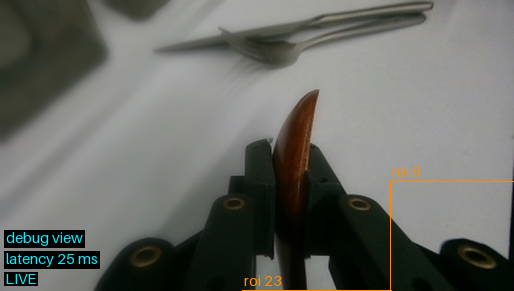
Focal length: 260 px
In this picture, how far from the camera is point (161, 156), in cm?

About 14.4 cm.

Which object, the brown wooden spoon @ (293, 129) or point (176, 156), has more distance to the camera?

Point (176, 156) sits farther back.

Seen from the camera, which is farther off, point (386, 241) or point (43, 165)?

That would be point (43, 165).

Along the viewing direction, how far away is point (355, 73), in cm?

Roughly 19.0 cm.

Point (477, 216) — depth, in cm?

Roughly 15.3 cm.

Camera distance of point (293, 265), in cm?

Point (293, 265) sits about 7.7 cm away.

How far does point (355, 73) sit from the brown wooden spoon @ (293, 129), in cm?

About 12.6 cm, straight-line.

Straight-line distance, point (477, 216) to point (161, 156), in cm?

That's roughly 18.6 cm.

